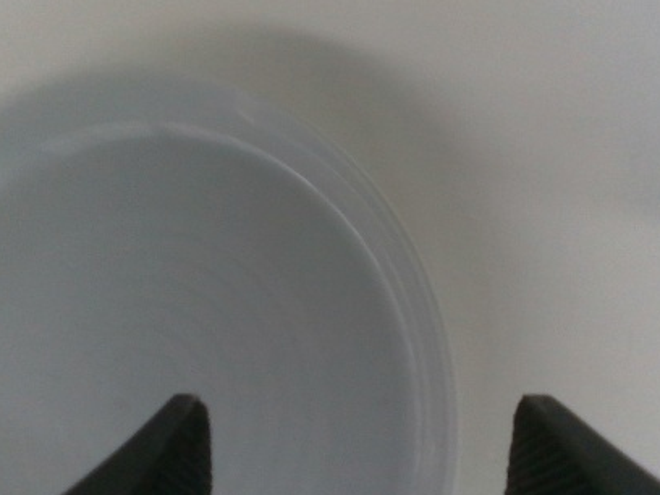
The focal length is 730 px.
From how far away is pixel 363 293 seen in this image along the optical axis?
0.193 meters

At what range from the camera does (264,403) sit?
198 millimetres

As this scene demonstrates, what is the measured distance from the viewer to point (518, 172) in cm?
19.3

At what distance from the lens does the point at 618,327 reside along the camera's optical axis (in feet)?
0.603

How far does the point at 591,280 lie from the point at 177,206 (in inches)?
4.52

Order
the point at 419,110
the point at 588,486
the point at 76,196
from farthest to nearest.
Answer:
the point at 76,196
the point at 419,110
the point at 588,486

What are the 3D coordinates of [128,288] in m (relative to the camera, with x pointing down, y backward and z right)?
(0.012, -0.212, -0.059)

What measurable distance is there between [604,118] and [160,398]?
0.141 metres

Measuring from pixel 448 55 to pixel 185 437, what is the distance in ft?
0.454

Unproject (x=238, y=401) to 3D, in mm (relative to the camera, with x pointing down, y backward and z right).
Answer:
(43, -200, -25)

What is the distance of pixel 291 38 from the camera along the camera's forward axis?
0.699ft

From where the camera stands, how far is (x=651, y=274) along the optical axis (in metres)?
0.183

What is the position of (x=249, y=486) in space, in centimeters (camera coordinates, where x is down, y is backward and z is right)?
(6.5, -19.7, -2.2)

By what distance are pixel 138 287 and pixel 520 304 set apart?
107 mm

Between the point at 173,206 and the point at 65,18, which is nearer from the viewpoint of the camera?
the point at 173,206

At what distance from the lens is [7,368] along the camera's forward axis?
0.722 feet

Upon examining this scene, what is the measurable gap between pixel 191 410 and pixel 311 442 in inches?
3.64

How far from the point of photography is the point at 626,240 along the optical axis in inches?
7.30

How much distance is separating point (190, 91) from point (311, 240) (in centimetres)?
6.1

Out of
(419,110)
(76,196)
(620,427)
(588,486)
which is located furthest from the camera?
(76,196)

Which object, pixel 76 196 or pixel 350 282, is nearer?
pixel 350 282

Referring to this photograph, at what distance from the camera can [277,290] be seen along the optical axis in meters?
0.200

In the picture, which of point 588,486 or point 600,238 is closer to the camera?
point 588,486
